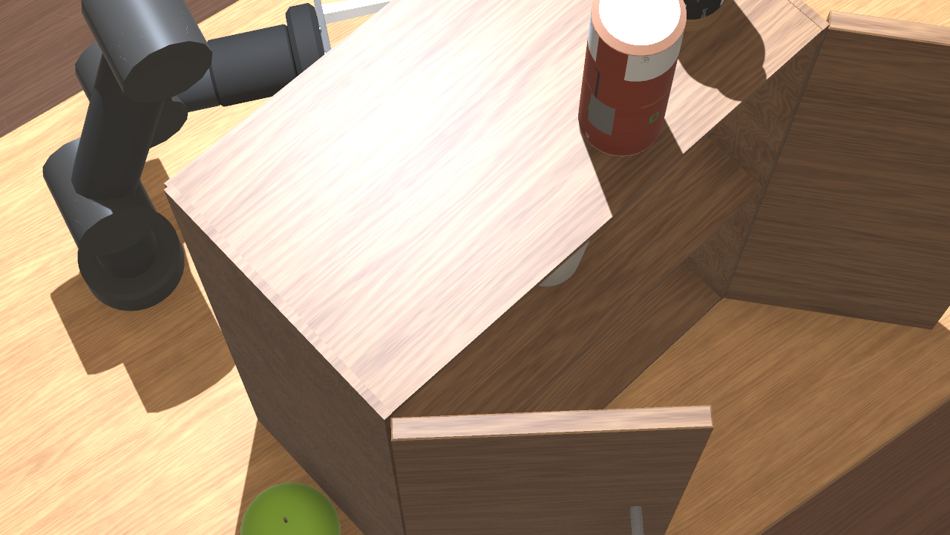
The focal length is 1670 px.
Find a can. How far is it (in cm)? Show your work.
Pixel: (629, 72)
Endpoints: (583, 69), (672, 80)
Apparent span = √((672 − 583)² + (80 − 69)²) = 90 px
Real span ≈ 5.1 cm
Depth = focal length × real span ÷ apparent span = 1670 × 5.1 ÷ 90 = 94.6 cm
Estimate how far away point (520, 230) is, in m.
1.018
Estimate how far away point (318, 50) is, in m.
1.379
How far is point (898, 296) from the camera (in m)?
1.449
